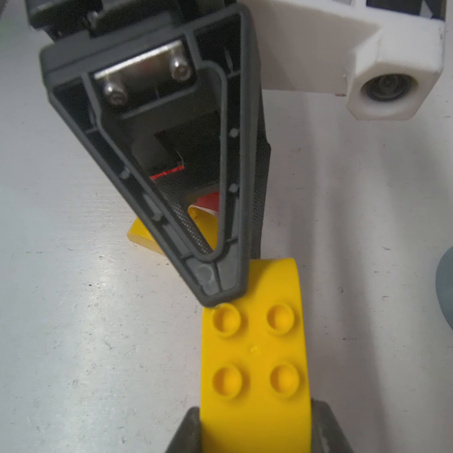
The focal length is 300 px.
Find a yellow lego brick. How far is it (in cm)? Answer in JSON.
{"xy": [256, 405], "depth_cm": 8.4}
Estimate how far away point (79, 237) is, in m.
0.211
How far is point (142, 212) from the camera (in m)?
0.094
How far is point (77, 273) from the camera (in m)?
0.201
